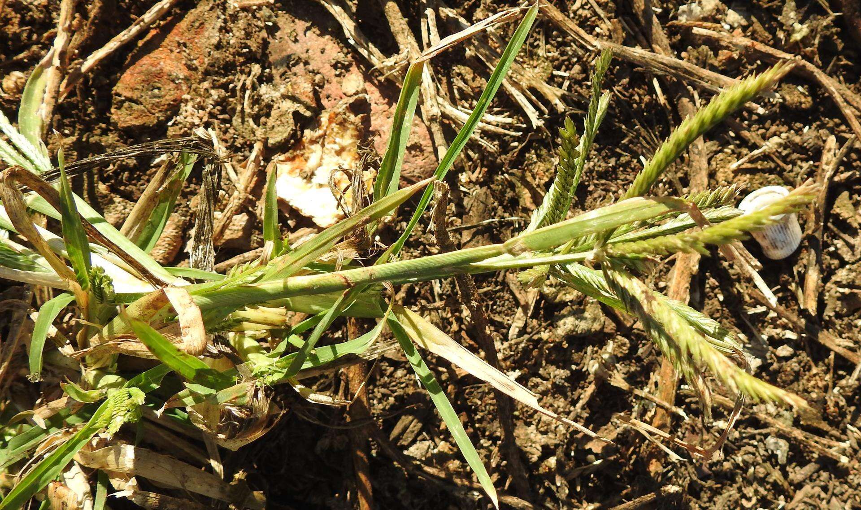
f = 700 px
Prompt: Determine the length of the wood fragment @ column 819, row 219.
A) 4.5 cm
B) 1.4 cm
C) 2.5 cm
D) 8.0 cm
Response: A

Prompt: Jaw opening for the white snail shell @ column 778, row 231?
A) 1.1 cm
B) 2.3 cm
Response: A

Prompt: Grasp planning: width of the wood fragment @ column 819, row 219?
Response: 0.4 cm.

Prompt: How long do you think the white snail shell @ column 778, row 231 is?
A) 3.1 cm
B) 1.8 cm
Response: B

Prompt: In this picture, how far from the camera is the wood fragment @ column 819, row 219?
A) 36.9 cm
B) 17.4 cm
Response: B

